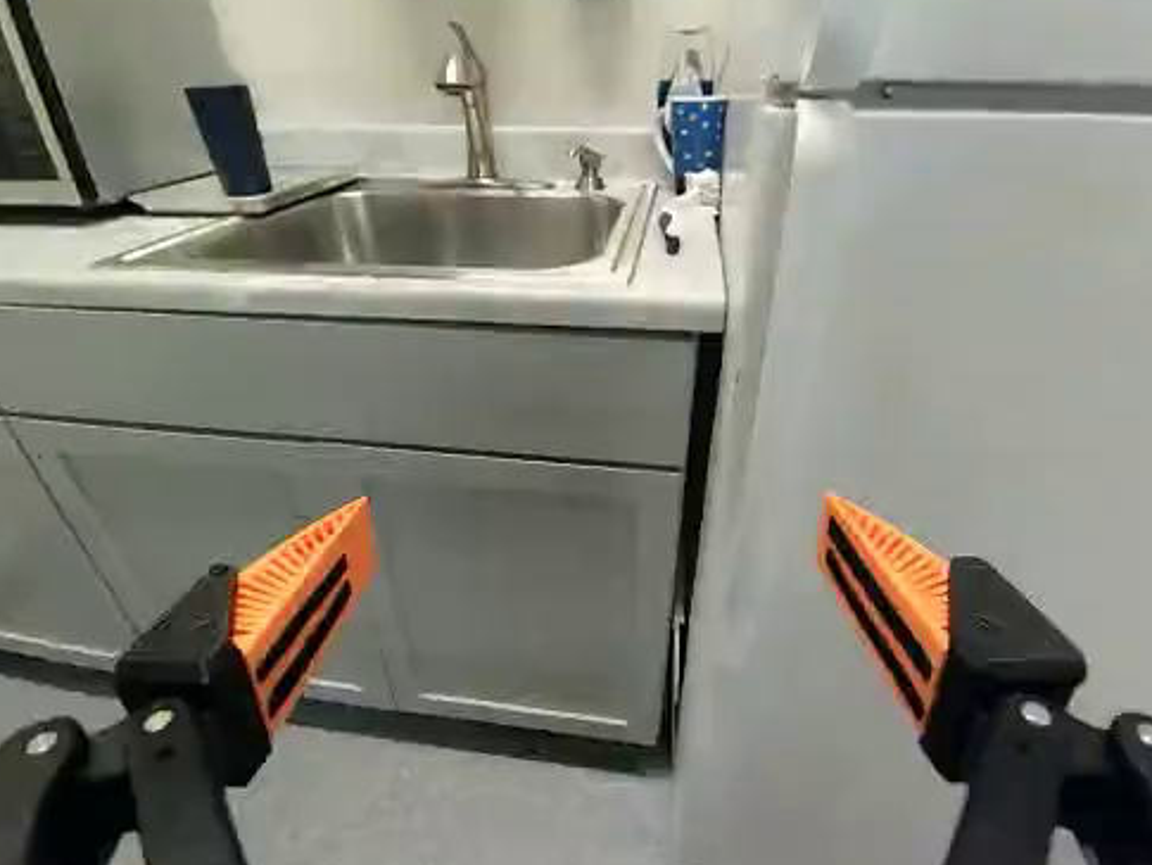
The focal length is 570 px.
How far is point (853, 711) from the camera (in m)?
0.566
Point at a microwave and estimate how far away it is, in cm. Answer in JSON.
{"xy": [24, 84], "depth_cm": 70.0}
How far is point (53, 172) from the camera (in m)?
0.761
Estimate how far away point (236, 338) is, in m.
0.619
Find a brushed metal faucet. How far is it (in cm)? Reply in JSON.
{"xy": [461, 77], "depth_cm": 75.6}
